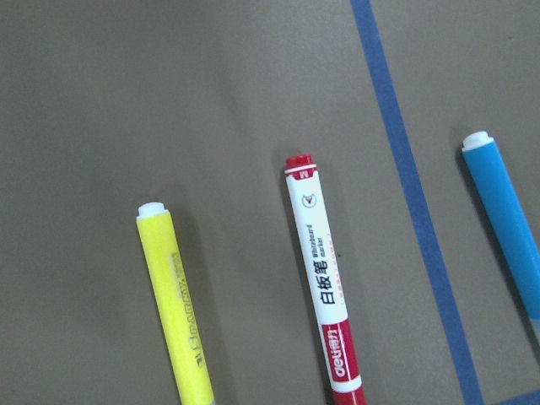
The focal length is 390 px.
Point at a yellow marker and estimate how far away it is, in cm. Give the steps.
Position in the image: (178, 313)
Edge pixels: (157, 309), (191, 301)
Size in pixels = sqrt((191 - 157)**2 + (309 - 301)**2) = 35 px
True size ~ 1.5 cm
Depth = focal length * true size / size in pixels = 390 * 1.5 / 35 = 16.7 cm
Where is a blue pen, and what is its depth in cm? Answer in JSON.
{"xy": [506, 212], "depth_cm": 17.7}
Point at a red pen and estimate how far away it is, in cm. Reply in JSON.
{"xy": [325, 288], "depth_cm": 17.2}
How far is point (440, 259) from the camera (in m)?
0.188
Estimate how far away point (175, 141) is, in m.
0.182
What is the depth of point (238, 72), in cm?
18.3
